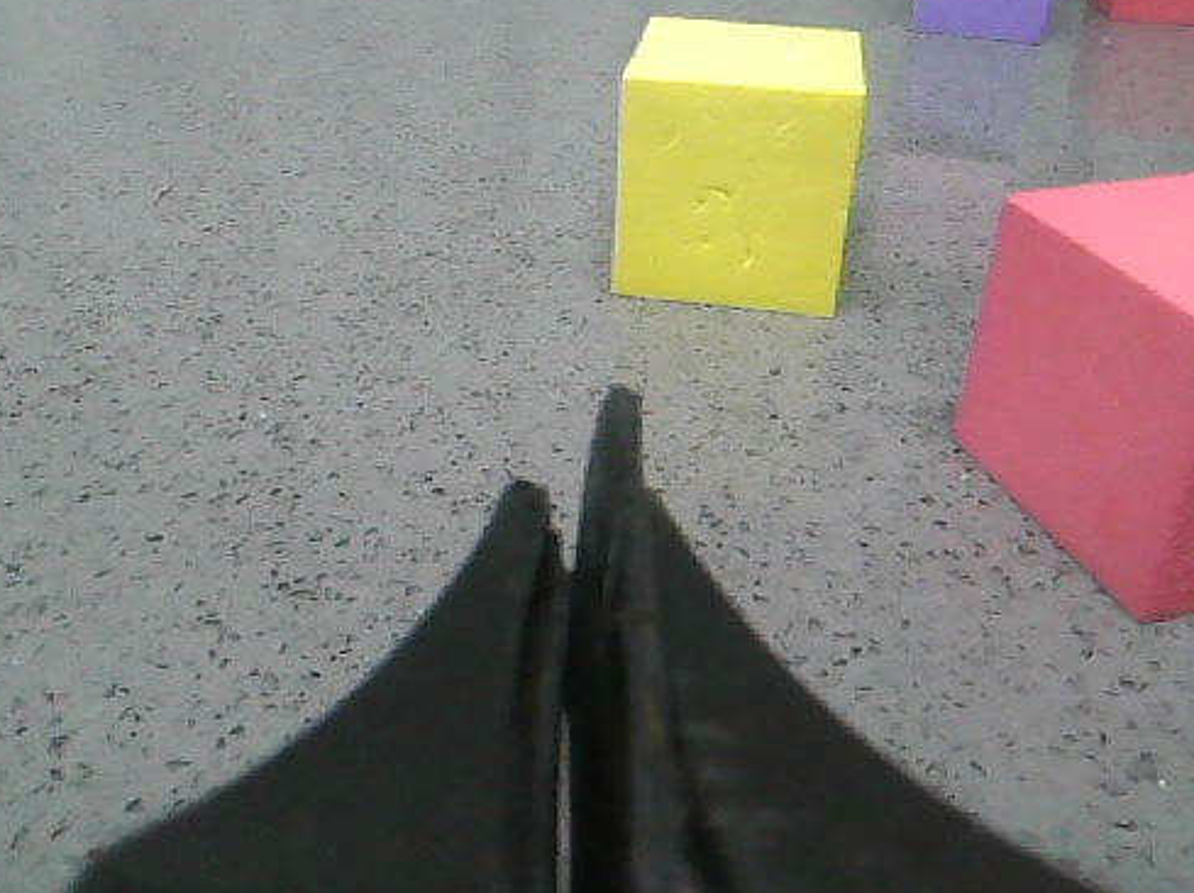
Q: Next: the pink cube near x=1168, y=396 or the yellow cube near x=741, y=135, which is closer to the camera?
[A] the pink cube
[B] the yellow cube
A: [A]
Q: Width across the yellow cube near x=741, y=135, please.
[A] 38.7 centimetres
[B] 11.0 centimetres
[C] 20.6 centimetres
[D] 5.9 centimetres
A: [D]
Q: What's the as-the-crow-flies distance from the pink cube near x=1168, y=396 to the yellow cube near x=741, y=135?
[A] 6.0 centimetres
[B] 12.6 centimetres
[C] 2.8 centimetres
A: [B]
